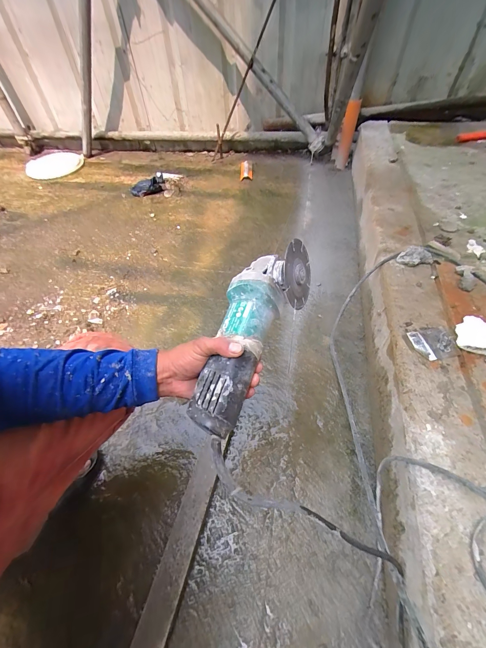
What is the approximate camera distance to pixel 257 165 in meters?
1.468

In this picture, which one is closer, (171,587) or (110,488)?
(171,587)

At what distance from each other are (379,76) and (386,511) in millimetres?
1487

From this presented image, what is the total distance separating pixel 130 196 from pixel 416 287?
1.244 metres

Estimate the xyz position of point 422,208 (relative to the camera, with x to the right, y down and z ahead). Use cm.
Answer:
(52.8, -34.1, 86.1)

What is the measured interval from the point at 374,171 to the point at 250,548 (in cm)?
114.0

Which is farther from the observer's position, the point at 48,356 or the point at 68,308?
the point at 68,308

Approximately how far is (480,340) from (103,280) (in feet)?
3.484

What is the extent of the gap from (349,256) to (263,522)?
845 millimetres

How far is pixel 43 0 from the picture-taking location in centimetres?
141.2

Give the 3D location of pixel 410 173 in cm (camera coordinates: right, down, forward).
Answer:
(56.0, -50.3, 97.6)

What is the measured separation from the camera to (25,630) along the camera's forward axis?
47.6 cm

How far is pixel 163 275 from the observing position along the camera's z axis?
102.9 centimetres

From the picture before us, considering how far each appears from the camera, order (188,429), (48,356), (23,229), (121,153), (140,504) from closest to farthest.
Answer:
(48,356) → (140,504) → (188,429) → (23,229) → (121,153)

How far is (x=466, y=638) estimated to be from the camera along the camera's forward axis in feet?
1.096

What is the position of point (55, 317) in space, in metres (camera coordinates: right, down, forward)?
(-0.586, -0.022, 0.911)

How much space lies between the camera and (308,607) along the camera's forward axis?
0.490m

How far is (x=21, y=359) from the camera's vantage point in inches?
12.79

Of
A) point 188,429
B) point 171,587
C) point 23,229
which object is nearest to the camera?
point 171,587

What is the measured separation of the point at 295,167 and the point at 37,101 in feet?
4.561

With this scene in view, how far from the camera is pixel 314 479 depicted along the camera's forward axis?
0.610 metres

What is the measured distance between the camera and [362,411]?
69.2cm

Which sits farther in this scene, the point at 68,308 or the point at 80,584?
the point at 68,308
